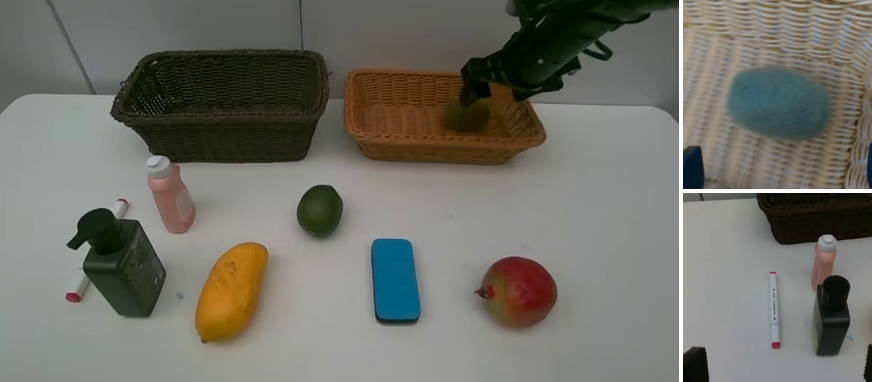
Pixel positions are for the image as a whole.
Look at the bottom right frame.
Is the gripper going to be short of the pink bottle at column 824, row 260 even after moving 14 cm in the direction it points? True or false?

true

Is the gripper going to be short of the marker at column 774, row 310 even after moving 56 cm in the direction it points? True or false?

false

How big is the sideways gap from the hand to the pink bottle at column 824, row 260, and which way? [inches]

2.7 in to the right

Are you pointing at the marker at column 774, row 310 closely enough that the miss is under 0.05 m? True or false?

false

